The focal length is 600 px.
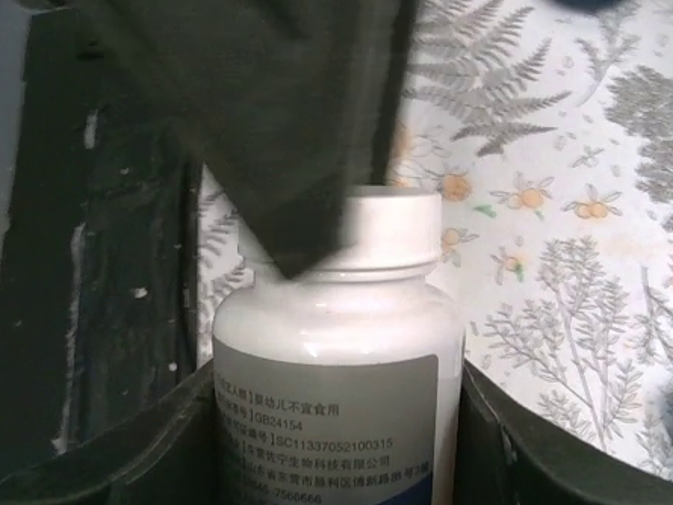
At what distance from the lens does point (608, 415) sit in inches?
11.16

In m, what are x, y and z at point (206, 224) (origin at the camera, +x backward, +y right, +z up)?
(-0.365, -0.079, 0.017)

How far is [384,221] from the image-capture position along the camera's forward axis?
0.098 m

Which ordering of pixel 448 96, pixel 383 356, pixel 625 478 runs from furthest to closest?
pixel 448 96 > pixel 383 356 > pixel 625 478

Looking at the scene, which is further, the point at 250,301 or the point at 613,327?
the point at 613,327

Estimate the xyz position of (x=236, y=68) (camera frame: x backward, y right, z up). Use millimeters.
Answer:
(-87, -14, 26)

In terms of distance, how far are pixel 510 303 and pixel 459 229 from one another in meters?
0.052

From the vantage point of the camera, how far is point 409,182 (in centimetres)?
35.5

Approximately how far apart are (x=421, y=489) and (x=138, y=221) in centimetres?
31.1

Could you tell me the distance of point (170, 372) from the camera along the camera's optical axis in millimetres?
332

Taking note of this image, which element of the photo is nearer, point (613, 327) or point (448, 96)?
point (613, 327)

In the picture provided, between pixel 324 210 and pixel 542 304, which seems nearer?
pixel 324 210

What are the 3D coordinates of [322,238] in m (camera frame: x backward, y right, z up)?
(-0.091, -0.002, 0.002)

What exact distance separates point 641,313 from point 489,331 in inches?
3.09

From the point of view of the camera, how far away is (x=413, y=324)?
10.1cm

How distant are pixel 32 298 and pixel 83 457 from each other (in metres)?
0.317

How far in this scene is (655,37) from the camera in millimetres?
372

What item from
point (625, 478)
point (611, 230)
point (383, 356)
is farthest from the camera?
point (611, 230)

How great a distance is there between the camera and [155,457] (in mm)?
83

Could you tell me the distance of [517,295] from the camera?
1.038 ft

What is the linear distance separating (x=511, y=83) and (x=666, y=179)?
108mm

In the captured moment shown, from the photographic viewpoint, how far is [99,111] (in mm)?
419

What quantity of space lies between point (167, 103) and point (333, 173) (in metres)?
0.026
